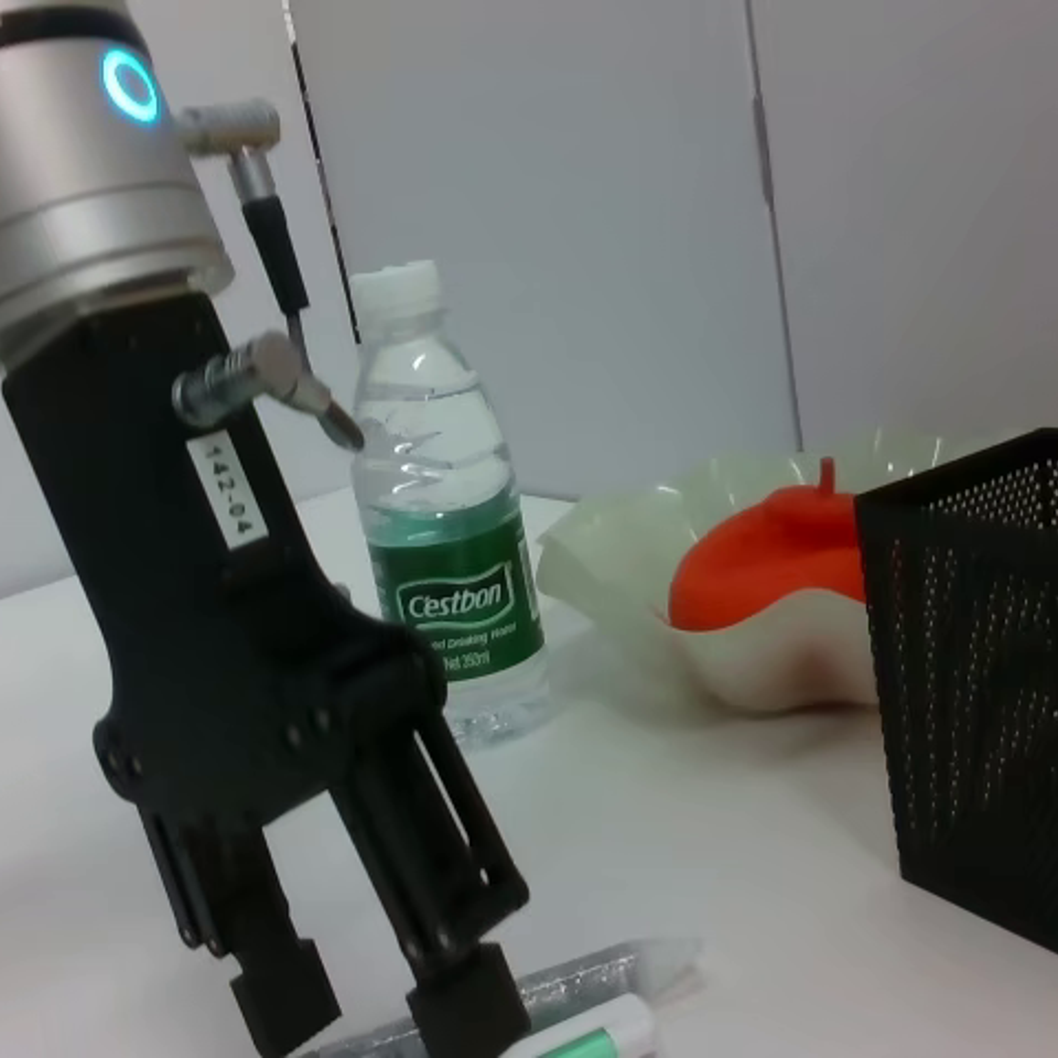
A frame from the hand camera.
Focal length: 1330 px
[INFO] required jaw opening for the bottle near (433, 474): 5.9 cm
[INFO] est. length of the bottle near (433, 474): 17.8 cm
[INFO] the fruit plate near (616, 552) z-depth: 57.1 cm
